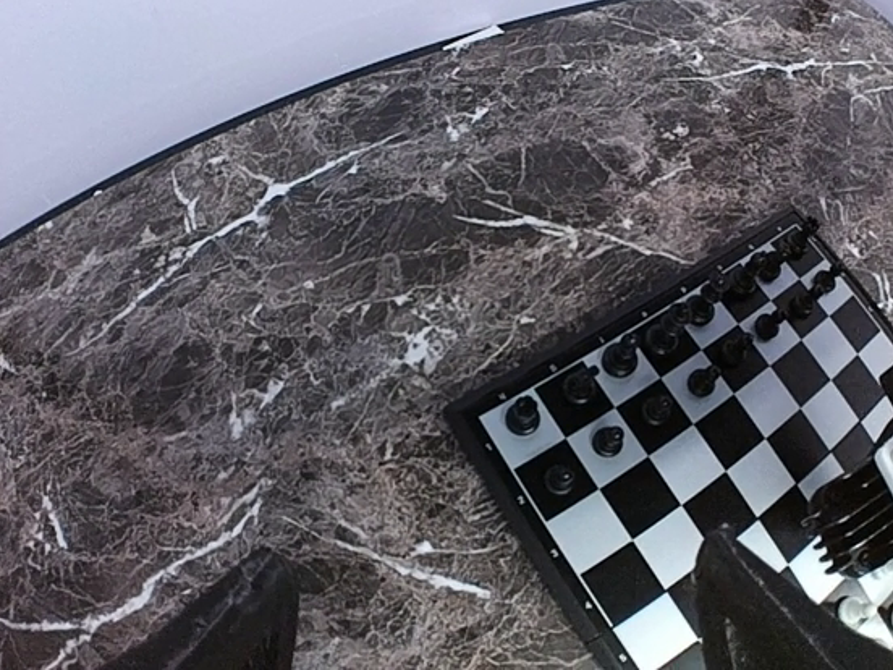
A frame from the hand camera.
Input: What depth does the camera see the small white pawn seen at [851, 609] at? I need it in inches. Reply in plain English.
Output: It's about 8.5 inches away.
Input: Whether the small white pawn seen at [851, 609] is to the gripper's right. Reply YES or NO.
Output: YES
